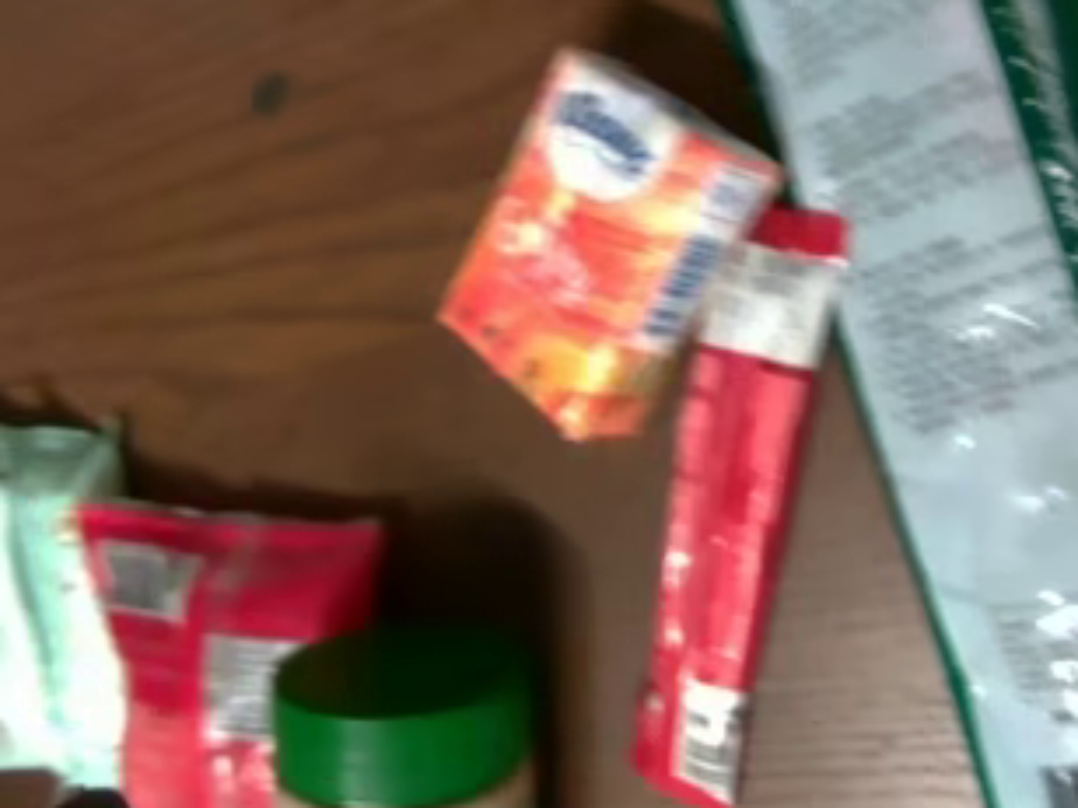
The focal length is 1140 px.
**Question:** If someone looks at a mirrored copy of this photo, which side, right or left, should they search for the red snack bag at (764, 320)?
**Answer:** Left.

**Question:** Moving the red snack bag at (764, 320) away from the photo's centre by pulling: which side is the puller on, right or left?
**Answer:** Right.

